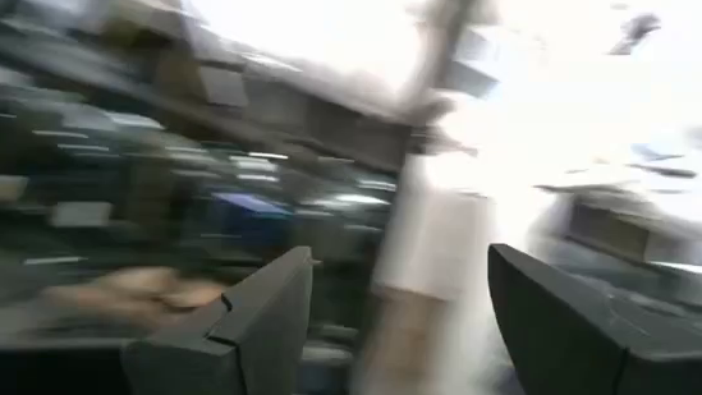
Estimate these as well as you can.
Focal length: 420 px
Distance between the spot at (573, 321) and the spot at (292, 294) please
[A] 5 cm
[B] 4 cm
A
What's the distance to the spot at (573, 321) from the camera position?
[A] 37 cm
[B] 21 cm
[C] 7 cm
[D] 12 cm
C
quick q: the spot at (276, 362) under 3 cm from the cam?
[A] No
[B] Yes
A
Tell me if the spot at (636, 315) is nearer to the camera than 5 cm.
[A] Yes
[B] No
B
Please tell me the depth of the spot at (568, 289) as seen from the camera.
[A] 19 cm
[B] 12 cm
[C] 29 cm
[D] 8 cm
D
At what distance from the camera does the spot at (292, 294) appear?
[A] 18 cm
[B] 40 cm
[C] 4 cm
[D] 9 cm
D
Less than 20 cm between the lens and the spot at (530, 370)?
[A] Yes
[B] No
A
